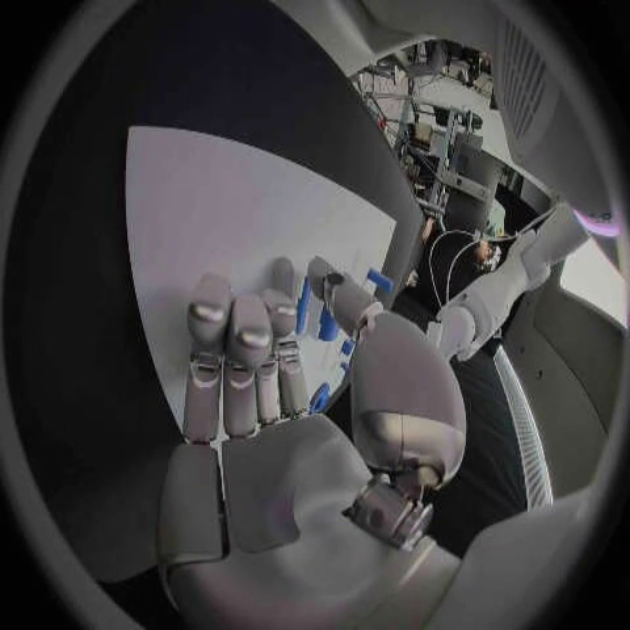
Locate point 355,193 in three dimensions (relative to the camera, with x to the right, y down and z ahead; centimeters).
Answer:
(4.9, -10.5, 17.3)

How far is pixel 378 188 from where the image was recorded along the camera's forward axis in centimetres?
20.9

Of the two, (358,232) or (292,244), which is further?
(358,232)

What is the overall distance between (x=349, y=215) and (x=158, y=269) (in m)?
0.178

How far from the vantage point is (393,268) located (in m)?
0.445

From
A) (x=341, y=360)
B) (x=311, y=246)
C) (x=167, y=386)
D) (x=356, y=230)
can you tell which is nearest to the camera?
(x=167, y=386)

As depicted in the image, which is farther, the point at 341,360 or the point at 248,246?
the point at 341,360

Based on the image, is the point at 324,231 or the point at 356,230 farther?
the point at 356,230

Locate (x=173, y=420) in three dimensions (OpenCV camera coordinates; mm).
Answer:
(-115, 73, 111)

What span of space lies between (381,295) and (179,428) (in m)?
0.457

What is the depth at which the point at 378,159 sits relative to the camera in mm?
180

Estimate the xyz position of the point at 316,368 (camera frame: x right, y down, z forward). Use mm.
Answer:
(11, 73, 285)

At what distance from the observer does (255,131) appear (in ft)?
0.251

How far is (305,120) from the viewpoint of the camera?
0.307ft

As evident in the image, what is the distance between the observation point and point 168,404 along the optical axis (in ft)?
0.338

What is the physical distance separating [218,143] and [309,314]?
0.501 ft

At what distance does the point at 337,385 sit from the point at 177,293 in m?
0.456

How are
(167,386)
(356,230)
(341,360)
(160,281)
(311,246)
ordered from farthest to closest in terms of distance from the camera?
(341,360)
(356,230)
(311,246)
(167,386)
(160,281)

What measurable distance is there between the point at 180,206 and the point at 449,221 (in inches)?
53.81

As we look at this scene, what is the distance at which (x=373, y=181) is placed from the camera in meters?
0.192

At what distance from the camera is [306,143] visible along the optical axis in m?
0.104

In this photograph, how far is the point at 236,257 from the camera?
0.105 metres

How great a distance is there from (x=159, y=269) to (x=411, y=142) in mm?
1545
